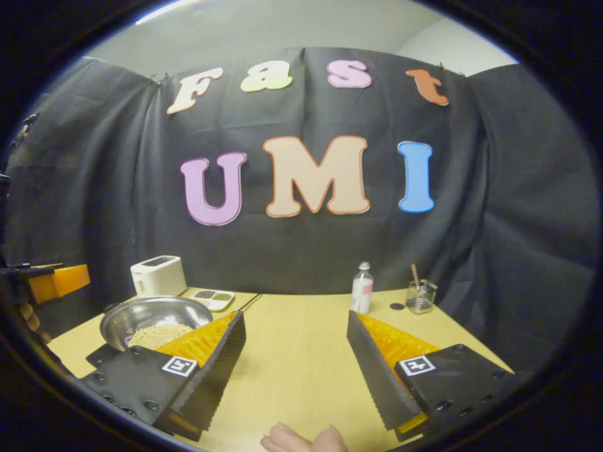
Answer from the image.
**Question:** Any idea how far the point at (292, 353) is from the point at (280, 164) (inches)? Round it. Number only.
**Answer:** 26

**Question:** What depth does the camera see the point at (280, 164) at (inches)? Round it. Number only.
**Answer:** 27

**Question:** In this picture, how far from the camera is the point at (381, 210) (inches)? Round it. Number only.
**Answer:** 27

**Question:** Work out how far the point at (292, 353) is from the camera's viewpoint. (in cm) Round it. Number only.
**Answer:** 42

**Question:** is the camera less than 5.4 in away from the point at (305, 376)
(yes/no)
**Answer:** no

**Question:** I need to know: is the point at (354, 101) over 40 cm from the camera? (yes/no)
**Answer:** yes

